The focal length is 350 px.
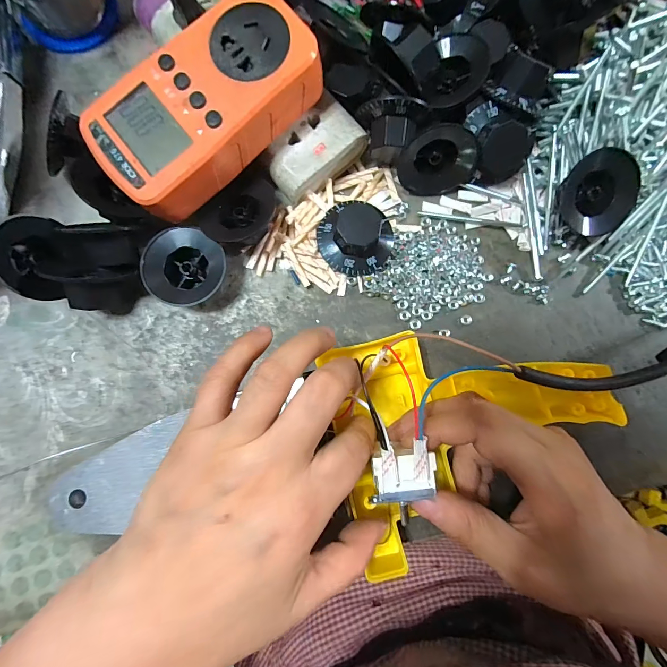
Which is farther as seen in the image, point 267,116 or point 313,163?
point 313,163

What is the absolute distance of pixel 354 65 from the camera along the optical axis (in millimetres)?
230

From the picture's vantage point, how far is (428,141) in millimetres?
210

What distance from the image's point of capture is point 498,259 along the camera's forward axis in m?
0.236

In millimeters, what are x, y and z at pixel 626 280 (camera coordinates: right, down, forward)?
(197, -35, 232)

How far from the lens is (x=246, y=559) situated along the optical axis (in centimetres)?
12.6

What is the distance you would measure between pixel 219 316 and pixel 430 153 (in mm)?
170

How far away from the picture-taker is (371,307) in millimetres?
229

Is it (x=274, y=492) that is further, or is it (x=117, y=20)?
(x=117, y=20)

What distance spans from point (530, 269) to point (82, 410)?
30.3 centimetres

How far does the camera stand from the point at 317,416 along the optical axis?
0.138 meters

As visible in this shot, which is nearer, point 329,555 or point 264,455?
point 264,455

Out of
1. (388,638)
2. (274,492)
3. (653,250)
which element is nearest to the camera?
(274,492)

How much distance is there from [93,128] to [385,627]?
15.49 inches

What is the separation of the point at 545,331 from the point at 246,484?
20.8 cm

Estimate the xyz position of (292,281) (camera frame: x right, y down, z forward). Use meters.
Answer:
(-0.027, -0.034, 0.229)

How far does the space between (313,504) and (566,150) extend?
255mm

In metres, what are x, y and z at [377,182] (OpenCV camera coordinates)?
(0.030, -0.103, 0.236)

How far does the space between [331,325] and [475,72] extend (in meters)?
0.180

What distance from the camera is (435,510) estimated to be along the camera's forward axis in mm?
171

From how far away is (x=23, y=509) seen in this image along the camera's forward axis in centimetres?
20.4

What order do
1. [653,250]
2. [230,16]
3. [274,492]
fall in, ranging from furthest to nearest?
[653,250], [230,16], [274,492]

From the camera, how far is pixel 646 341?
0.230 m
